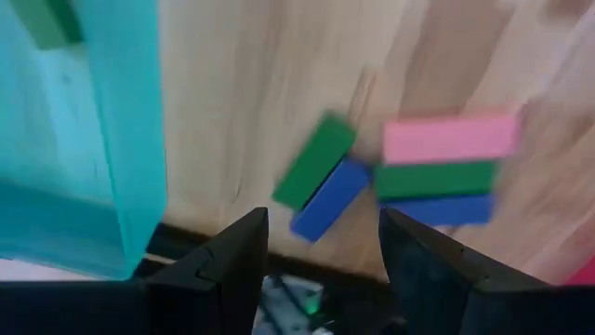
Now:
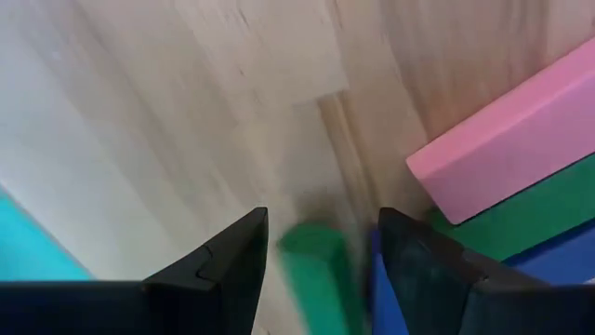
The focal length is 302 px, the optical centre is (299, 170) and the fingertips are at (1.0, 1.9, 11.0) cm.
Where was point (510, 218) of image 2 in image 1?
[423, 174]
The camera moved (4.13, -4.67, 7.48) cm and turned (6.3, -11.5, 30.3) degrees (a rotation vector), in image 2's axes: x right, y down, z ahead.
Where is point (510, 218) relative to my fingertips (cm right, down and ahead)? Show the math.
Match in image 1: (423, 174)
Lens distortion: small
Without the rotation = (423, 174) rotated by (-6.3, 11.5, -30.3) degrees = (489, 121)
Shift in y = 121 - 218 = -97 px
Pixels from centre = 121 - 170 = -49 px
Depth = (focal length * move down - pixels from centre * move ahead) / shift = (302 * (-4.67) - (-49) * 7.48) / (-97) = (-1410.34 - (-366.52)) / (-97) = -1043.82 / (-97) = 10.8 cm
Right of the camera = (x - centre x) * depth / focal length = (510 - 299) * 10.8 / 302 = 7.5 cm
Down from the camera = (y - centre y) * depth / focal length = (218 - 170) * 10.8 / 302 = 1.7 cm
Offset = (right, down, depth) - fingertips = (7.5, 1.7, 10.8) - (1.0, 1.9, 11.0) = (6.5, -0.2, -0.2) cm
Would closing now pinch that exact spot? no
